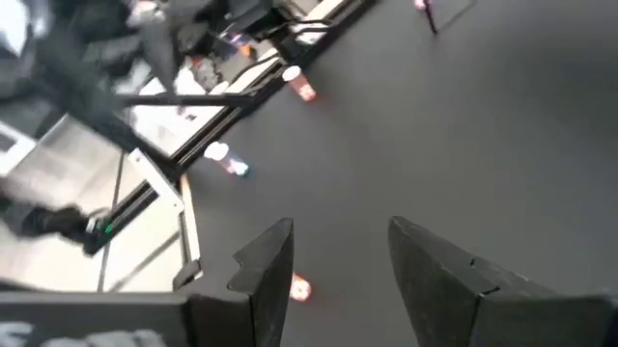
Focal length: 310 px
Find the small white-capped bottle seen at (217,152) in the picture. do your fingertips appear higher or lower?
lower
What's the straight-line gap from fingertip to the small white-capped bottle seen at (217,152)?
approx. 43.3 centimeters
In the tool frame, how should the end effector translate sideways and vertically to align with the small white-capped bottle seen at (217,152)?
16.2 centimeters left / 8.8 centimeters down
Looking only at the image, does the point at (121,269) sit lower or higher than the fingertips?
lower
